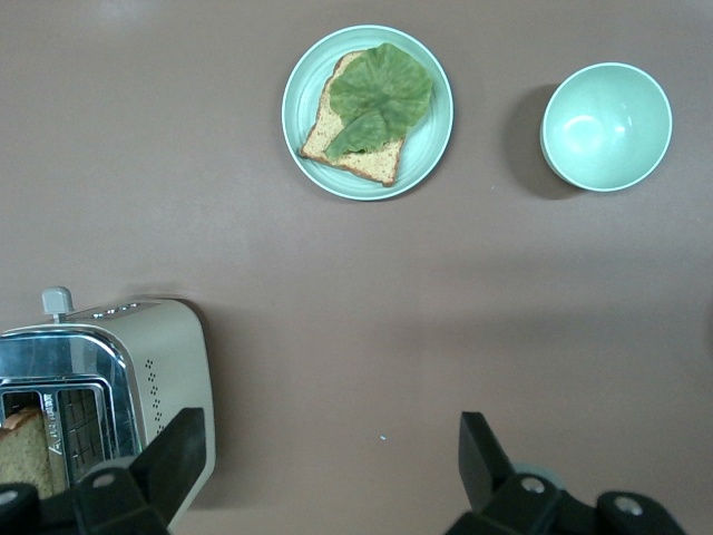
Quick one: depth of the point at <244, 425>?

56.9 cm

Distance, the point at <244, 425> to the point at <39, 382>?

25.0 cm

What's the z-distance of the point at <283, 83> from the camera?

52.5 cm

